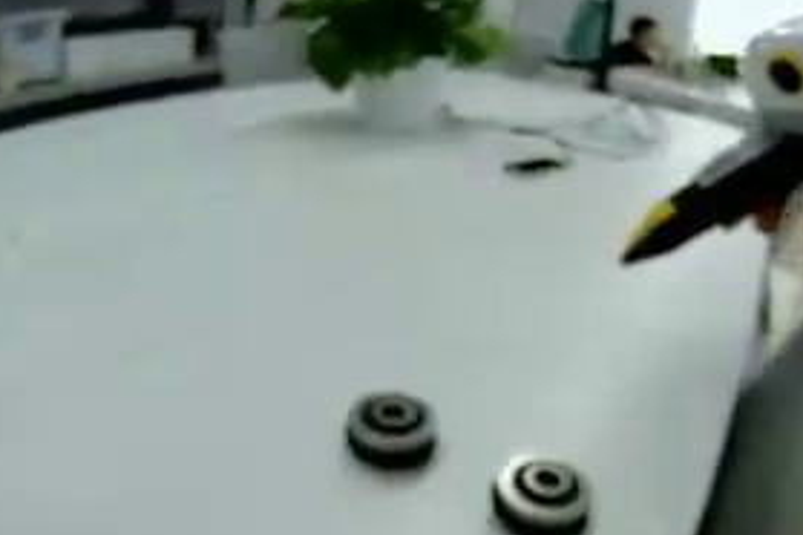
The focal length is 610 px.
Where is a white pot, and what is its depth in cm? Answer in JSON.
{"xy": [404, 104], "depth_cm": 93.5}
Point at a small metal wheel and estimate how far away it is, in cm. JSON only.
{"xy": [389, 432], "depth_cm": 27.5}
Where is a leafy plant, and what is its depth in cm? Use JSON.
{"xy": [389, 15], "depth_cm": 83.3}
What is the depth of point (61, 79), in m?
2.005
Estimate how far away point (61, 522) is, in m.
0.223
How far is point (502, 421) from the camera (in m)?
0.317
